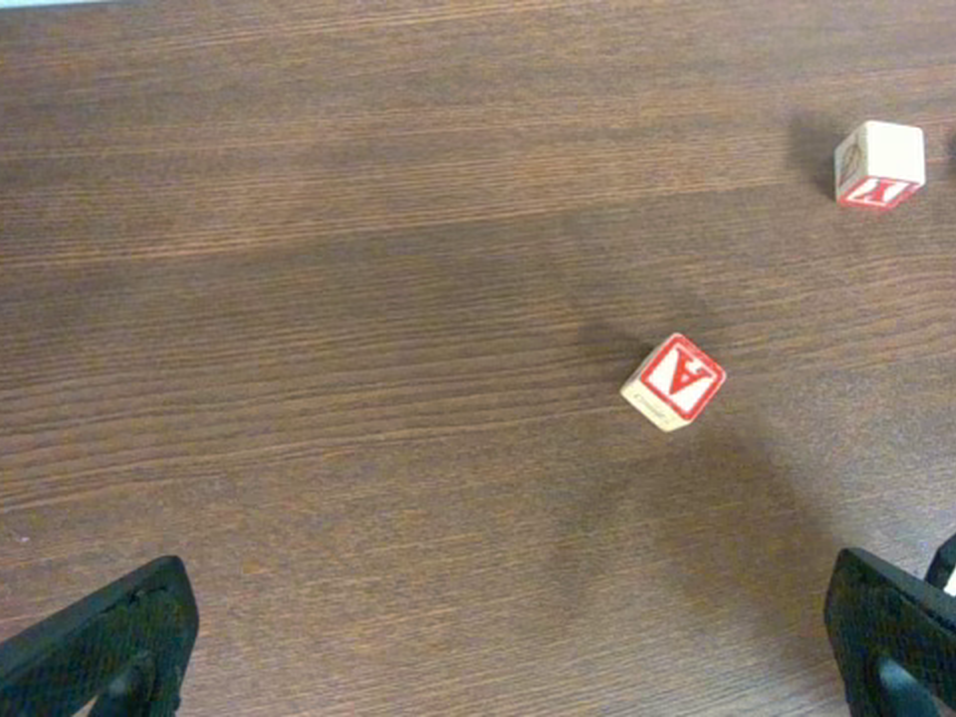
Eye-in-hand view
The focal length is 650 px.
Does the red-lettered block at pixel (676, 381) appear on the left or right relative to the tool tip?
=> right
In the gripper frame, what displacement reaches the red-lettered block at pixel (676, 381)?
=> right 7.0 cm, down 5.9 cm, forward 17.7 cm
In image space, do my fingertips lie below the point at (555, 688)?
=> nope
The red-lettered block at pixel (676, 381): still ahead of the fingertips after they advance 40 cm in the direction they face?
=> nope
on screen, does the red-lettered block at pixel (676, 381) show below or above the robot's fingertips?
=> above
